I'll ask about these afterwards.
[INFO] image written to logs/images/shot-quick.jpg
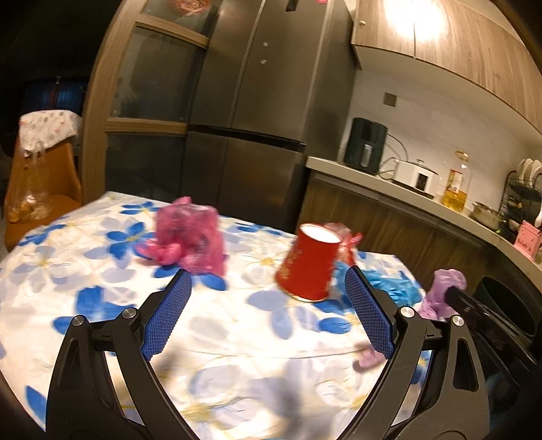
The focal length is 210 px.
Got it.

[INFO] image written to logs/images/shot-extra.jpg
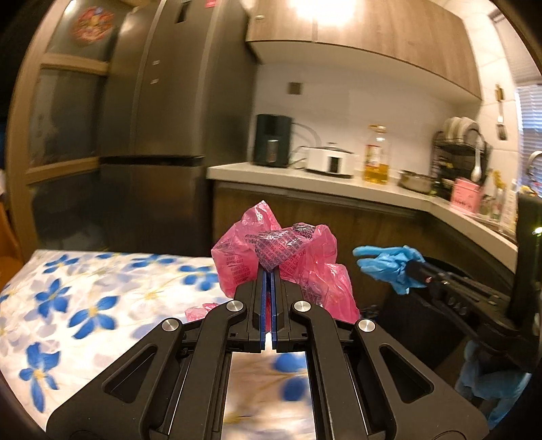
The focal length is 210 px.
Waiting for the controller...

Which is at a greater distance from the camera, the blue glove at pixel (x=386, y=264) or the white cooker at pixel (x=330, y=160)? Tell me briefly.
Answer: Farther: the white cooker
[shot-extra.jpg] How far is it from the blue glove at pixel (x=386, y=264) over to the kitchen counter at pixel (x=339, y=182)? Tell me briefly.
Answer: Straight line: 63.6 cm.
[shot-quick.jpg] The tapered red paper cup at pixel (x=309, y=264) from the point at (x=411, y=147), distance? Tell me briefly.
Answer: approx 128.0 cm
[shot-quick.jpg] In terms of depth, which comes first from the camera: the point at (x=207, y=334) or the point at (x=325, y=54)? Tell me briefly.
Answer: The point at (x=207, y=334) is the nearer one.
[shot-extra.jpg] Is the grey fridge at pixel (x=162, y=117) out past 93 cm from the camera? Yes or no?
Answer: No
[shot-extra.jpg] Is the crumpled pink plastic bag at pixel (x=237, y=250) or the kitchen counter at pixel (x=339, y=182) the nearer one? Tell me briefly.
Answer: That's the crumpled pink plastic bag.
